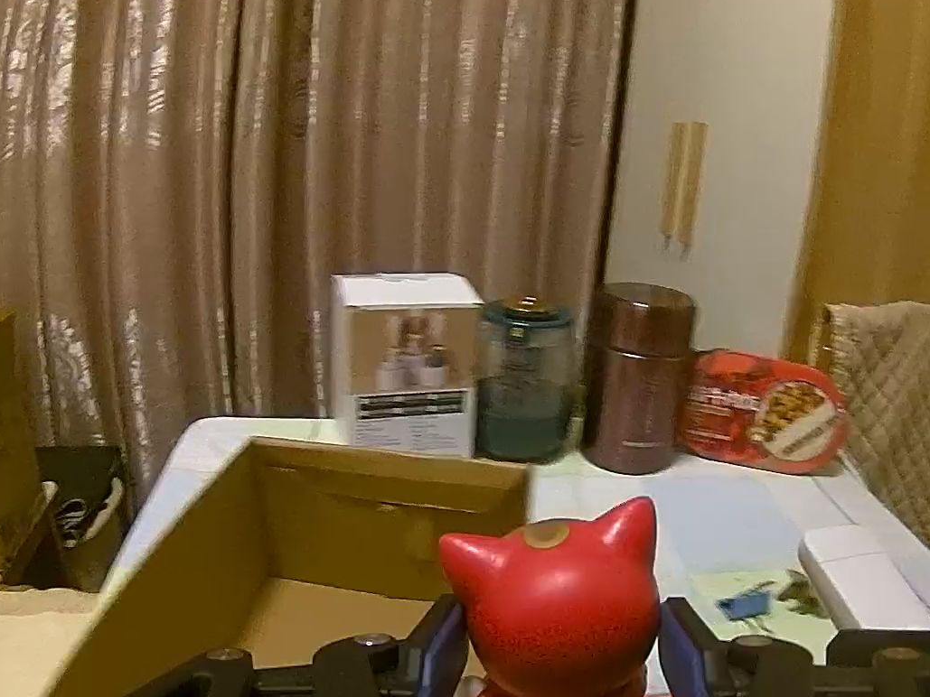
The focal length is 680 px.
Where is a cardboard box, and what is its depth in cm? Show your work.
Pixel: (405, 331)
Edge pixels: (333, 359), (476, 366)
Size in the image = sqrt((476 - 333)**2 + (366 - 359)**2) = 143 px
Real size ~ 14.2 cm
Distance = focal length * real size / size in the image = 680 * 14.2 / 143 = 67.5 cm
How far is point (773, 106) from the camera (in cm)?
84.6
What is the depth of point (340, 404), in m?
0.661
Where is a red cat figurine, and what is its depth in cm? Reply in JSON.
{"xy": [561, 600], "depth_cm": 13.4}
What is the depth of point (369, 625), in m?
0.479
